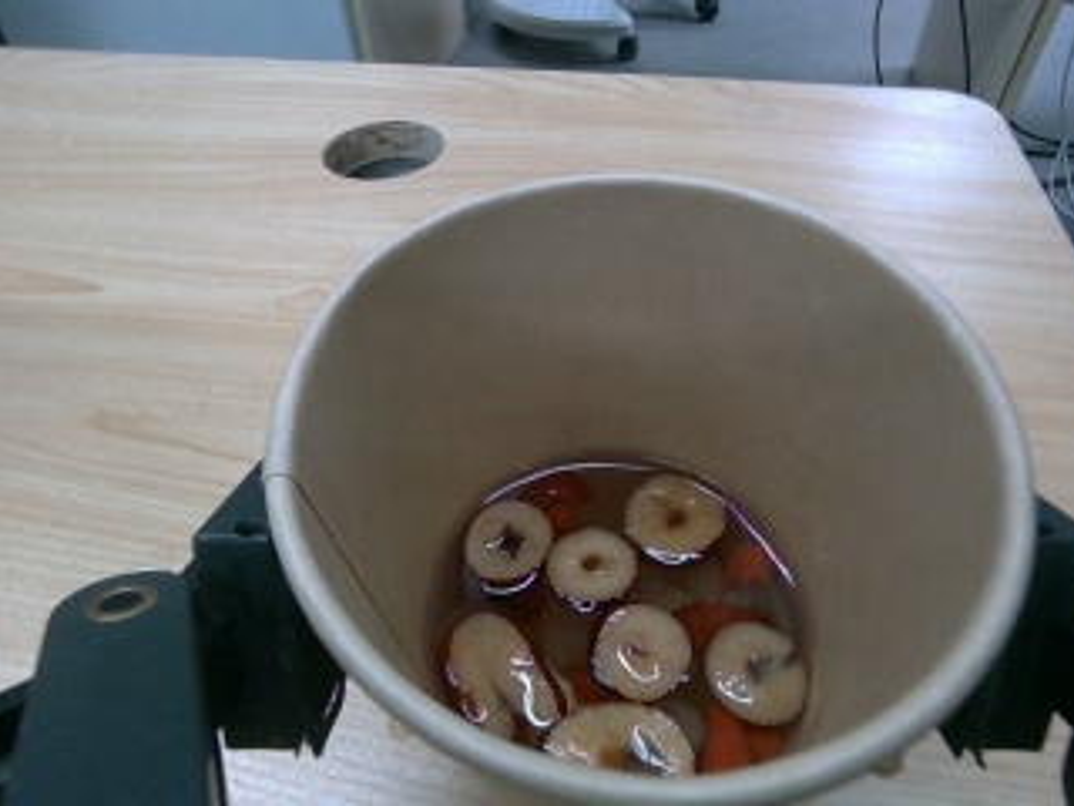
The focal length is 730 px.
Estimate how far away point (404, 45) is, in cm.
156.3
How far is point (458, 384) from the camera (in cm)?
11.0
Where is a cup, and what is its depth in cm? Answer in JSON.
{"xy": [629, 314], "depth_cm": 11.5}
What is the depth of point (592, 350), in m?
0.120
